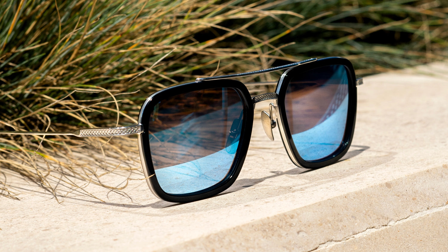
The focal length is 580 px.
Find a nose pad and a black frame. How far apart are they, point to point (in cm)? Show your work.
Nose pad: at (268, 124), depth ~ 27.4 cm
Black frame: at (246, 126), depth ~ 27.1 cm
Gap in the image plane ~ 1.1 cm
Depth gap = 27.4 - 27.1 = 0.3 cm
Straight-line distance = sqrt(gap in the image plane**2 + depth gap**2) = sqrt(1.1**2 + 0.3**2) = 1.1 cm
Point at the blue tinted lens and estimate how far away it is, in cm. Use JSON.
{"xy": [195, 138], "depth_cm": 26.3}
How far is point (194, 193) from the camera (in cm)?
25.3
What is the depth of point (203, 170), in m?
0.261
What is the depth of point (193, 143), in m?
0.262
